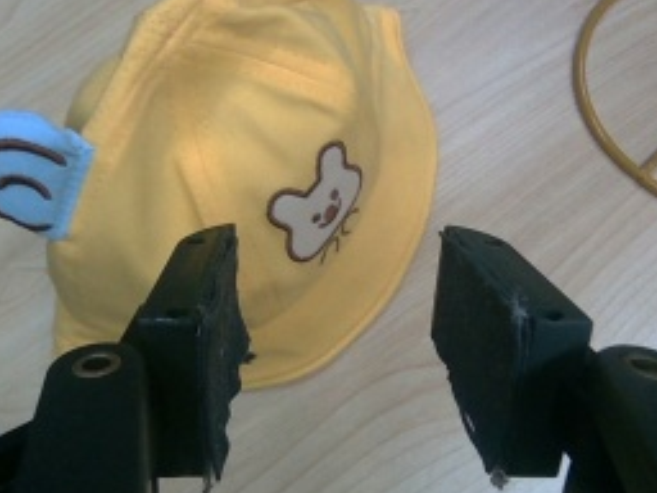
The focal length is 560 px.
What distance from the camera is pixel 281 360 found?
0.848ft

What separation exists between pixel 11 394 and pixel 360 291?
184 millimetres

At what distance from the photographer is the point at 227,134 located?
0.651 ft

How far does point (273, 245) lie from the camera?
0.207 metres

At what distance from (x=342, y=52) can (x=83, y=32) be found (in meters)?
0.217

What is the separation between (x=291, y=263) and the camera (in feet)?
0.711

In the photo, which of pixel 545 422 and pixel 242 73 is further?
pixel 242 73

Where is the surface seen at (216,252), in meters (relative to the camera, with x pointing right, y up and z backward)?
(-0.020, -0.001, -0.097)

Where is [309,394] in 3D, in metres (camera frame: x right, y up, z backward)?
(-0.010, -0.071, -0.266)

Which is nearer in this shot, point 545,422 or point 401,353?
point 545,422

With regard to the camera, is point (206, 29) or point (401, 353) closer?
point (206, 29)

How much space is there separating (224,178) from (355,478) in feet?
0.493

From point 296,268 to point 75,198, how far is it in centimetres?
8.5

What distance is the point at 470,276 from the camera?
9.2 centimetres

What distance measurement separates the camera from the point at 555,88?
1.022 ft

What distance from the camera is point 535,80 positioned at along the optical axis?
0.313 m

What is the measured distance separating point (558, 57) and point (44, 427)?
32.7cm

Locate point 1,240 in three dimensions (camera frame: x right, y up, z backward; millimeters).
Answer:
(-183, 4, -297)

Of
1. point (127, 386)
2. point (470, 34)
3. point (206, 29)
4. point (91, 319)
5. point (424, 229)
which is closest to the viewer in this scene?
point (127, 386)

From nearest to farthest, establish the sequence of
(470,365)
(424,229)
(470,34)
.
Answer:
1. (470,365)
2. (424,229)
3. (470,34)

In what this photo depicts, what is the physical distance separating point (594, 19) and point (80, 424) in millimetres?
344

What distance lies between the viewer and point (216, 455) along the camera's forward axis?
81mm

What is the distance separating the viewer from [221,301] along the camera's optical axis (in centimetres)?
8.9
